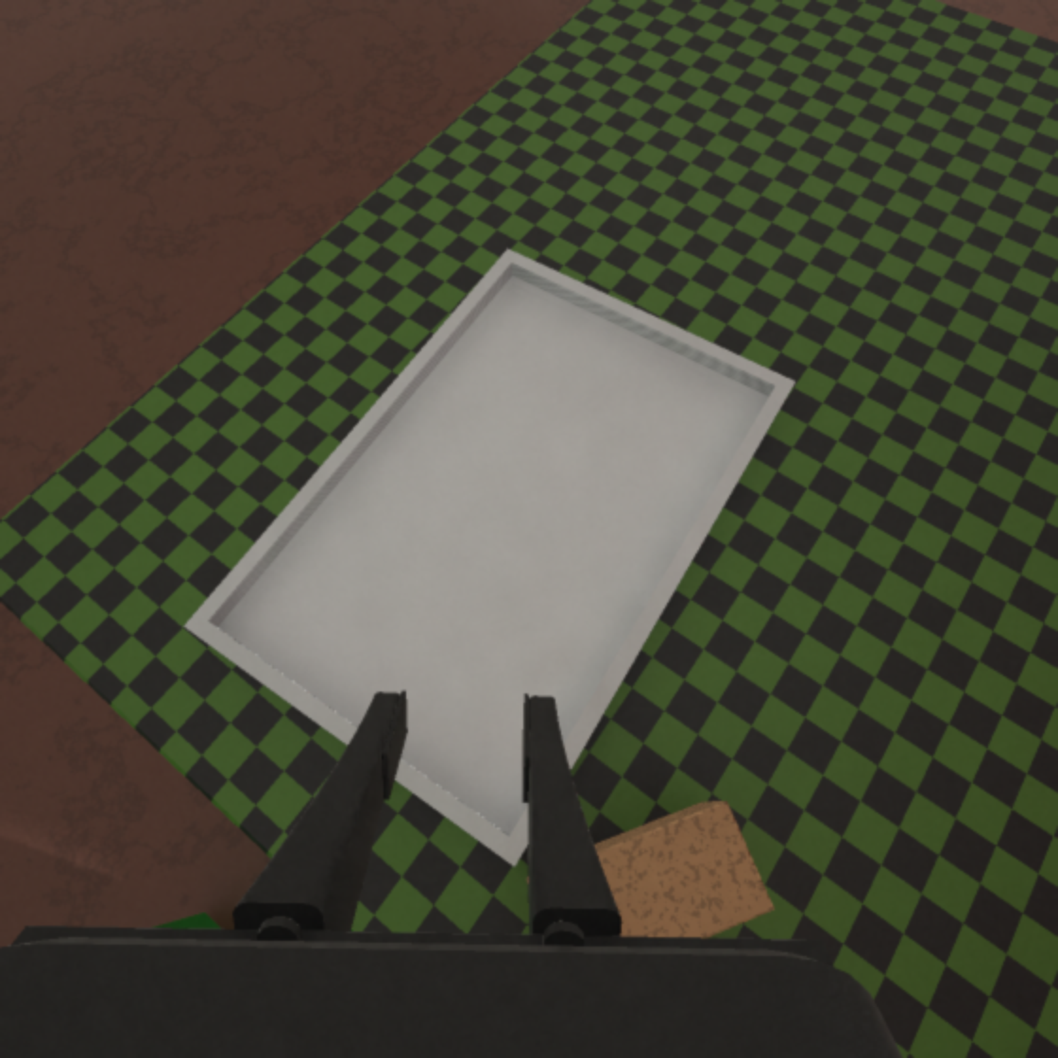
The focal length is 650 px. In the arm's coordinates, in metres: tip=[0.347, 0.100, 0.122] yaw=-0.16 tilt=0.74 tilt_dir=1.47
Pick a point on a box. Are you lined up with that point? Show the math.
Box: at (684, 875)
Where the gripper would land if lowered vertically: (507, 762)
Error right in the image ≈ 0.066 m
Error up in the image ≈ -0.038 m
Image right, in the arm's axes = (cos(yaw), sin(yaw)) = (cos(-0.16), sin(-0.16)) = (0.987, -0.159)
Image up, in the arm's axes = (-sin(yaw), cos(yaw)) = (0.159, 0.987)
Move = error right · image right + error up · image up = 0.066 · (0.987, -0.159) + (-0.038) · (0.159, 0.987) = (0.059, -0.048) m
New position = tip + move = (0.347, 0.100) + (0.059, -0.048) = (0.406, 0.052) m
Distance to move = √(0.059² + (-0.048)²) = 0.076 m
Lined up (within 0.02 m)? 0.076 ≥ 0.02, so no
